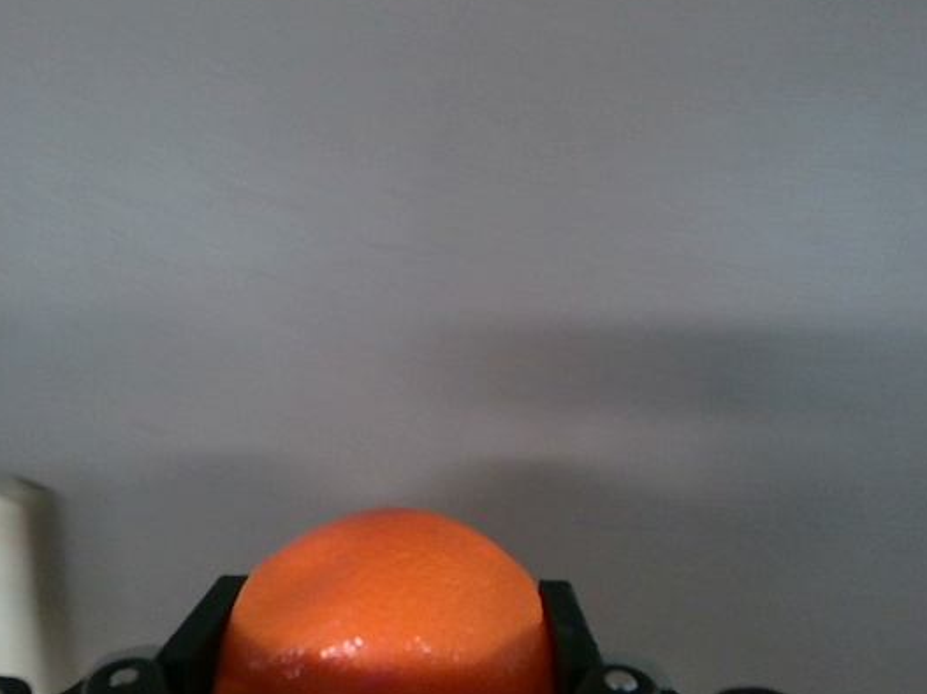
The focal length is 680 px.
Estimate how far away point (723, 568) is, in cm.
25.2
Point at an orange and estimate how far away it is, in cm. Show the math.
Location: (386, 656)
Edges: (222, 648), (549, 648)
Span in pixels = 549 − 222 = 327 px
Physical span ≈ 6.2 cm
Depth = focal length × physical span ÷ span in pixels = 680 × 6.2 ÷ 327 = 12.9 cm
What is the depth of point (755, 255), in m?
0.238
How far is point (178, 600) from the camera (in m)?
0.255
